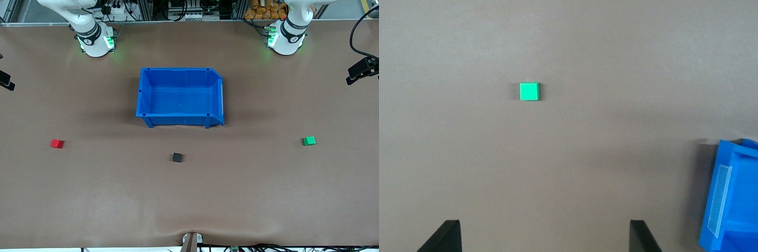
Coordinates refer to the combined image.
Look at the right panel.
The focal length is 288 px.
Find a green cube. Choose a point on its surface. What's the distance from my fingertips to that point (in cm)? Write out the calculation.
Where the fingertips would meet: at (545, 239), depth ≈ 16.4 cm
Green cube: at (529, 92), depth ≈ 57.4 cm
Forward = object depth - fingertip depth = 57.4 - 16.4 = 41.0 cm
Right of the fingertips ≈ -5.8 cm
Down from the fingertips ≈ -14.0 cm
Total distance = sqrt(forward^2 + right^2 + down^2) = sqrt(41.0^2 + (-5.8)^2 + (-14.0)^2) = 43.7 cm
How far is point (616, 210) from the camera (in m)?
0.661
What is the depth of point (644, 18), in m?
0.577
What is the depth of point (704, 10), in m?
0.572
